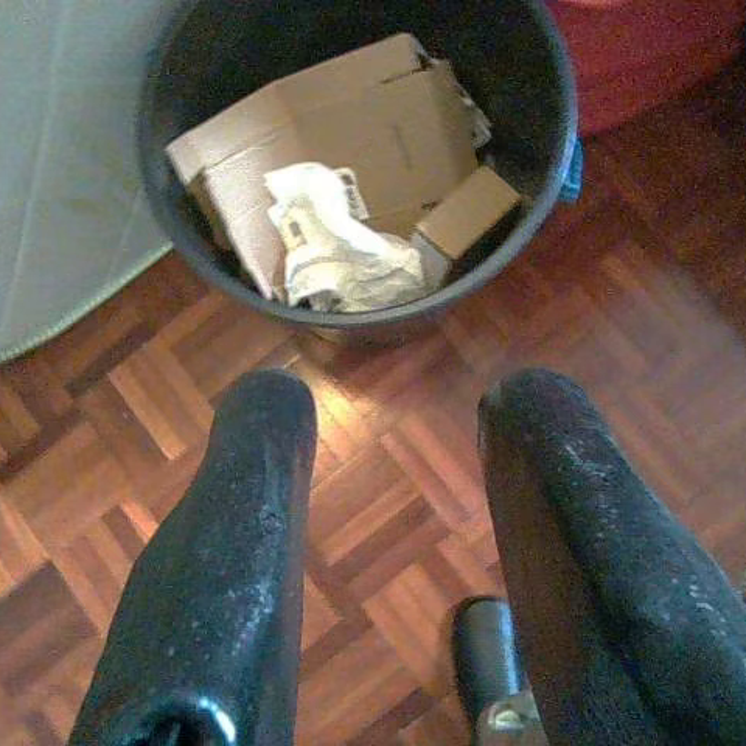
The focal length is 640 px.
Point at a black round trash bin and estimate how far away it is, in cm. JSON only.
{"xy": [224, 47], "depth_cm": 48.0}
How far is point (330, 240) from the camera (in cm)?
51.6
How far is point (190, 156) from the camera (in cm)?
47.4
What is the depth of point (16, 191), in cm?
50.2
